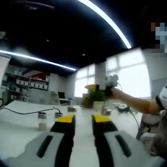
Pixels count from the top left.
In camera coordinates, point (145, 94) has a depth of 1.62 metres.
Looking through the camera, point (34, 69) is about 4.39 metres away.
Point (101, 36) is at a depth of 2.10 metres.
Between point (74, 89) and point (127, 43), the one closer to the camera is point (127, 43).
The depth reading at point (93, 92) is 1.15 metres.
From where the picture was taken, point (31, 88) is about 3.95 metres away.
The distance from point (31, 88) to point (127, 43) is 5.60 metres.
